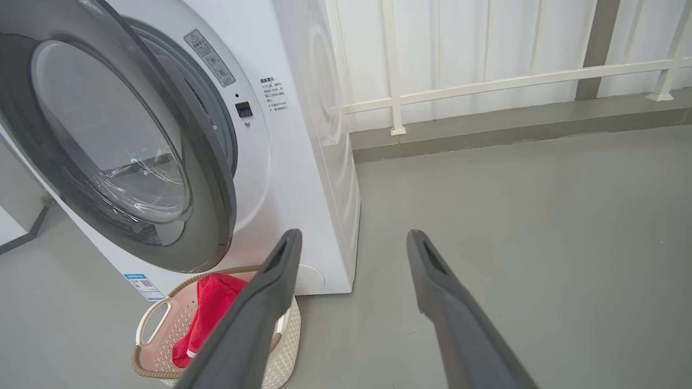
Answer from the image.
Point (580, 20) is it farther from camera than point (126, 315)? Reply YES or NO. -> YES
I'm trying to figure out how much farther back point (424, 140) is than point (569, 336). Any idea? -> 0.758 metres behind.
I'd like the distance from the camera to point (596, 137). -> About 1.085 metres.
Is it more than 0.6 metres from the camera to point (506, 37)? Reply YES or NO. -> YES
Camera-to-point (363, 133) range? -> Roughly 1.466 metres from the viewpoint.
